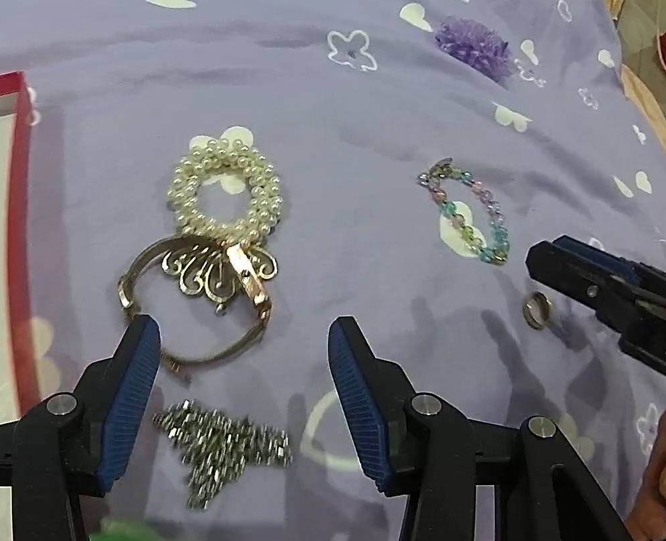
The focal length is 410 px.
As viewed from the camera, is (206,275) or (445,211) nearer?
(206,275)

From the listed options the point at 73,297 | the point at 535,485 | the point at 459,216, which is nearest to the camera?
the point at 535,485

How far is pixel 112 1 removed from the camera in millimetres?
218

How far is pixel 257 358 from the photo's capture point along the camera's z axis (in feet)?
0.57

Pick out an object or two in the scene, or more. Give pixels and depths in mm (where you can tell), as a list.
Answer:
- silver chain (223, 440)
- pearl bracelet (226, 190)
- gold bangle (196, 297)
- red tray (20, 210): 148 mm

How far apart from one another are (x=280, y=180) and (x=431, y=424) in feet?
0.54

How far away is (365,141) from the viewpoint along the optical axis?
0.814 ft

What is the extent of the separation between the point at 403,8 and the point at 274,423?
15.38 inches

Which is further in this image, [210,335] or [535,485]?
[210,335]

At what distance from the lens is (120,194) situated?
7.15 inches

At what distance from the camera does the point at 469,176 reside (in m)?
0.27

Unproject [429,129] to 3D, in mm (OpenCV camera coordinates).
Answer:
(71, -96, 273)

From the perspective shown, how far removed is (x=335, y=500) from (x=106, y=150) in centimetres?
20.5

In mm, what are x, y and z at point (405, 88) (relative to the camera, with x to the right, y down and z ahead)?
(60, -133, 285)

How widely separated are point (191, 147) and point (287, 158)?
5.3 cm

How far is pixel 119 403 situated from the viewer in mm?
75

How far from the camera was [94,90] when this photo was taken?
0.648 feet

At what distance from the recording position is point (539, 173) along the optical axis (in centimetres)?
29.3
